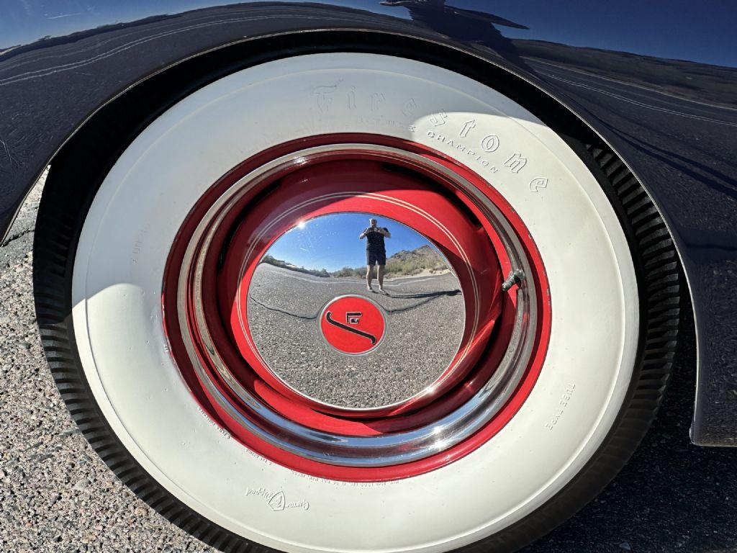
The image puts the red wheel rim at a depth of nine hundred twenty-three millimetres.
The span of the chrome trim ring from edge to edge is three hundred ninety-seven millimetres.
The width of the red center cap is seventy-two millimetres.
In reality, the red wheel rim is four hundred thirty millimetres wide.
